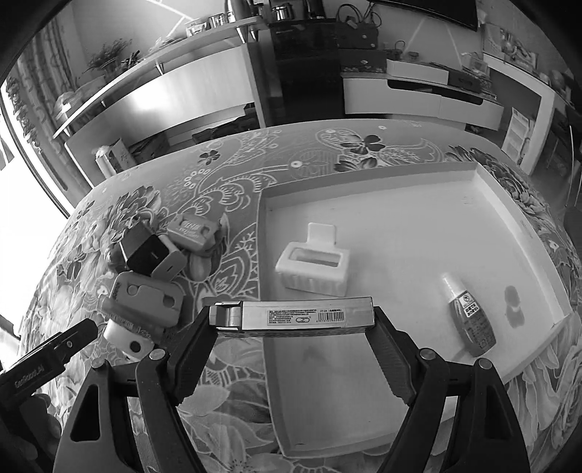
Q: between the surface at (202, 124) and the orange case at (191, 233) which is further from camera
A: surface at (202, 124)
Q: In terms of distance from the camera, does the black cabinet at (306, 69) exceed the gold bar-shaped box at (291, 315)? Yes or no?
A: Yes.
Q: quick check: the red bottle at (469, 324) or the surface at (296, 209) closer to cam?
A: red bottle at (469, 324)
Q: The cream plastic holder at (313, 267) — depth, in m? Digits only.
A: 0.155
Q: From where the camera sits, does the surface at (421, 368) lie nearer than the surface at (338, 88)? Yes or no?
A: Yes.
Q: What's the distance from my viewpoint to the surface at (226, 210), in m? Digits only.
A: 0.260
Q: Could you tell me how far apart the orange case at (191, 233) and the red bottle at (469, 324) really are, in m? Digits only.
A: 0.268
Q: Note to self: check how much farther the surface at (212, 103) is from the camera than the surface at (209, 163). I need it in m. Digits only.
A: 0.802
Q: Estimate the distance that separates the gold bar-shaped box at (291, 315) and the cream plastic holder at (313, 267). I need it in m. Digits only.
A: 0.059
